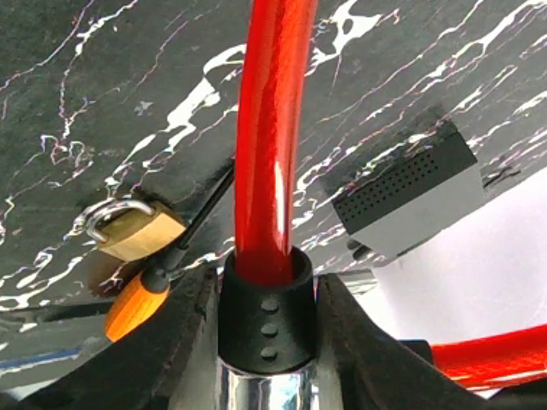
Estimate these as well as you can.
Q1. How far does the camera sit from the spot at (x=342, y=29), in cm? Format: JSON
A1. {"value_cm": 24.2}

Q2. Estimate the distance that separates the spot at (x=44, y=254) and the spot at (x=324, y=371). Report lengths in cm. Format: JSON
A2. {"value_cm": 22.7}

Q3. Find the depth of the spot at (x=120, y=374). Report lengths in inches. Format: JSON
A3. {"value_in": 3.3}

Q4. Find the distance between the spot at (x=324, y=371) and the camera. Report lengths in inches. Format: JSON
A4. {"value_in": 4.3}

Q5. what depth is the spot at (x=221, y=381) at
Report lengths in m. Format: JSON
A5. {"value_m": 0.138}

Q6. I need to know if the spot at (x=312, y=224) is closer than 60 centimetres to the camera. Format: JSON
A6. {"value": true}

